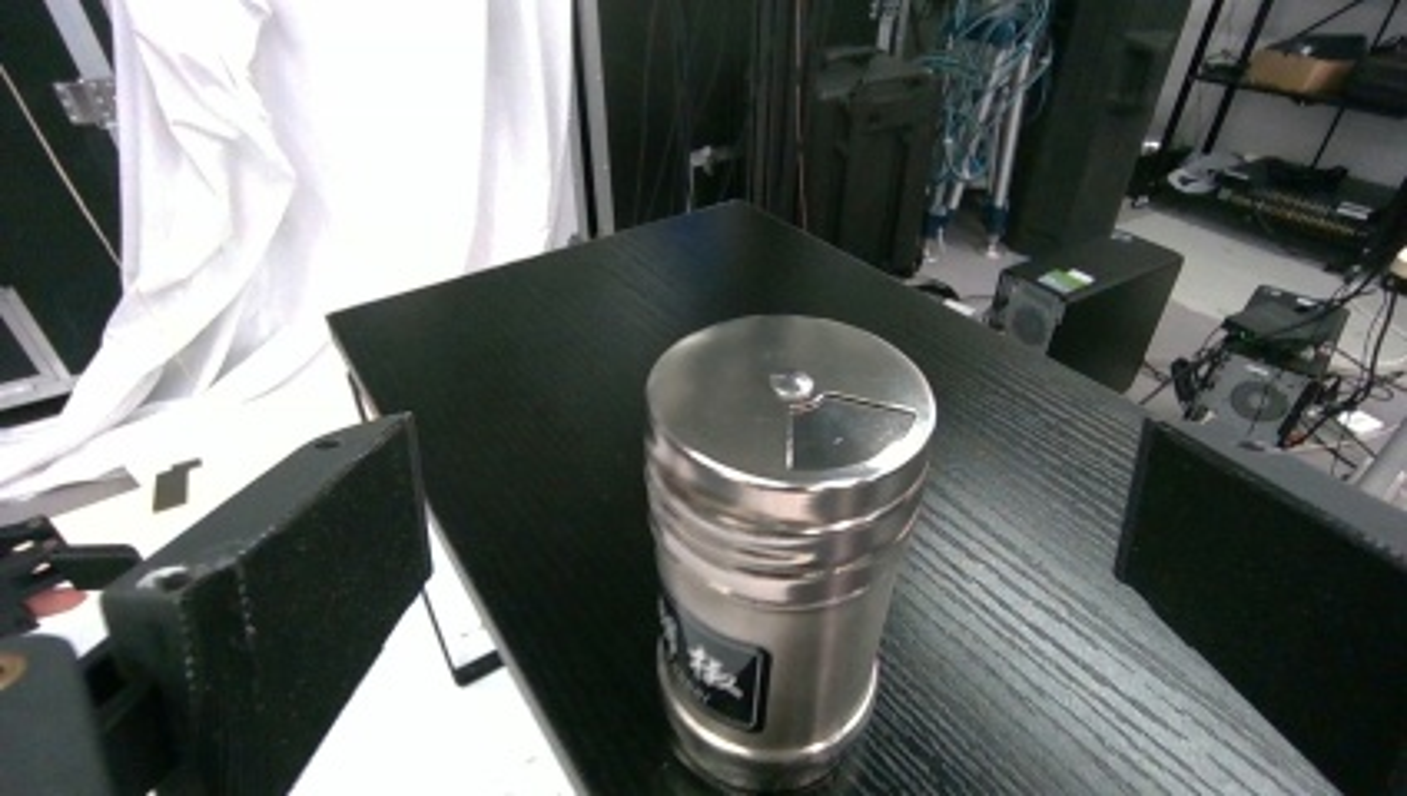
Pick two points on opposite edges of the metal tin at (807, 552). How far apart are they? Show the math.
Actual size ≈ 3.4 cm
Opposite edges: (658, 552), (900, 552)
Apparent size = 900 − 658 = 242 px
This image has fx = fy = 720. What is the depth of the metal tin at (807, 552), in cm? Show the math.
Depth = focal length × actual size / apparent size = 720 × 3.4 / 242 = 10.1 cm
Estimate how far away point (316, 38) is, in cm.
141.6
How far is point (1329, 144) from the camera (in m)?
2.401
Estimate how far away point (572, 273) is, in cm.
30.1
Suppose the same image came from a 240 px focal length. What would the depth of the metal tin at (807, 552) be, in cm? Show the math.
Depth = focal length × actual size / apparent size = 240 × 3.4 / 242 = 3.4 cm
